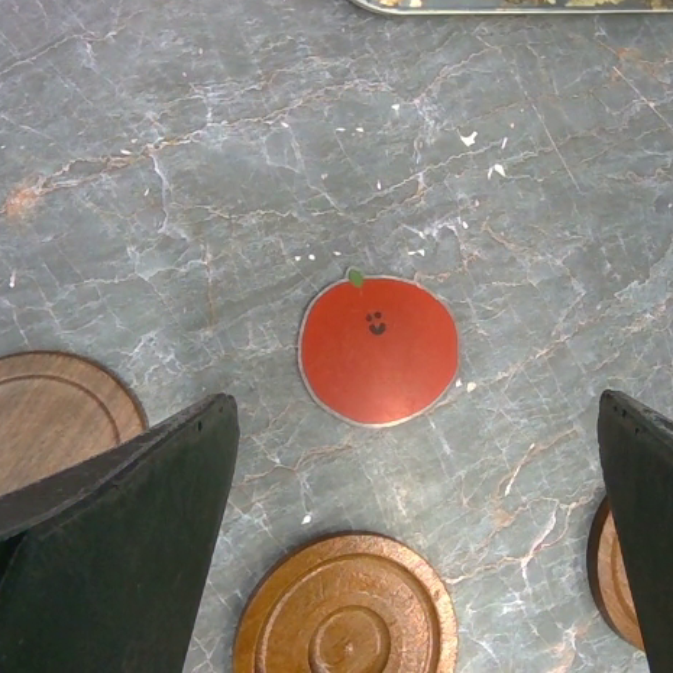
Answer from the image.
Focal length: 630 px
the red coaster - width	8.8cm
the red coaster z distance from camera	33.1cm
